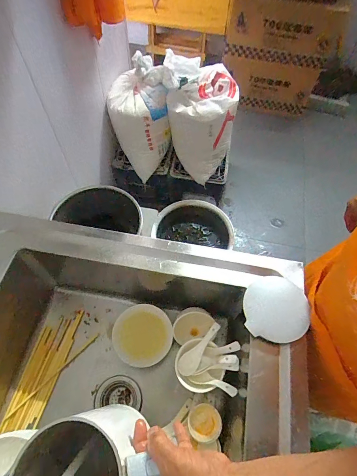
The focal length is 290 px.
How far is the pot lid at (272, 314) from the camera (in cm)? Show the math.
Edge pixels: (275, 276), (275, 343)
True size ~ 13.0 cm
Apparent size = 343 - 276 = 67 px
Distance = focal length * true size / apparent size = 290 * 13.0 / 67 = 56.3 cm
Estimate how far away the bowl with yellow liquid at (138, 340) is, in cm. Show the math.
Edge pixels: (142, 304), (142, 368)
True size ~ 16.6 cm
Apparent size = 368 - 304 = 64 px
Distance = focal length * true size / apparent size = 290 * 16.6 / 64 = 75.2 cm
